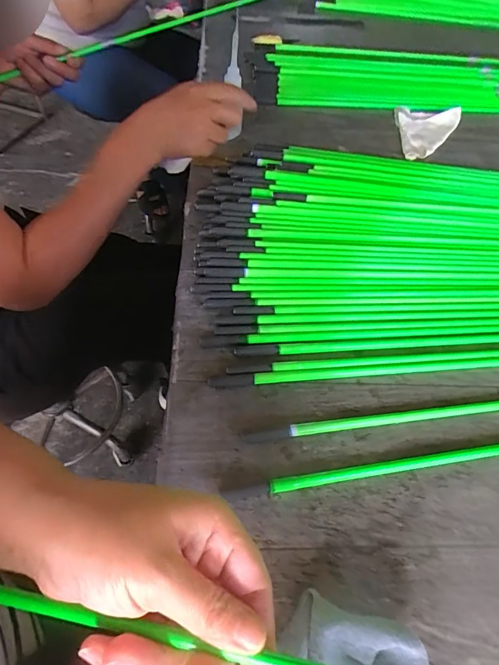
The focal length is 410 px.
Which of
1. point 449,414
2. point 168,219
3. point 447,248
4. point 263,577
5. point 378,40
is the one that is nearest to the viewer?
point 263,577

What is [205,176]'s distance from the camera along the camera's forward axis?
49.6cm

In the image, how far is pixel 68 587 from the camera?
16.6 cm

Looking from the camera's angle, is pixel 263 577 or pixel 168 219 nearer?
pixel 263 577

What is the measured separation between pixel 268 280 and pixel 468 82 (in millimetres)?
600

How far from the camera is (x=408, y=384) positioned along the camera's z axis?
35.3cm

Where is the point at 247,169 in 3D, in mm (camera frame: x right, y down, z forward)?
(-3, -191, 475)

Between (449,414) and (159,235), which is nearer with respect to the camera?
(449,414)

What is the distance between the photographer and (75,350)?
0.642 meters

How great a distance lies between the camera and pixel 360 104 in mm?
655

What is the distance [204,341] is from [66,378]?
398 mm

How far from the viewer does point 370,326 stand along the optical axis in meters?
0.376

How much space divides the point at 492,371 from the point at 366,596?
0.740 feet

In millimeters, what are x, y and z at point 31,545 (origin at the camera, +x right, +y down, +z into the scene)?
(-95, 93, 175)

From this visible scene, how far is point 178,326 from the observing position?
36.6 cm

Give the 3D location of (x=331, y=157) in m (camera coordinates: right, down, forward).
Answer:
(0.099, -0.212, 0.495)

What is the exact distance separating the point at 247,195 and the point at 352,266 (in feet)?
0.468

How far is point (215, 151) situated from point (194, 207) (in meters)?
0.104

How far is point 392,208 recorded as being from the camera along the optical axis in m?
0.453

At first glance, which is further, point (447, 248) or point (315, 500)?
point (447, 248)

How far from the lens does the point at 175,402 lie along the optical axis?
320 millimetres

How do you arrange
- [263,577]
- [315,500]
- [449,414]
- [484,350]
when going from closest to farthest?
[263,577]
[315,500]
[449,414]
[484,350]

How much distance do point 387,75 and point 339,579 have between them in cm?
72.6
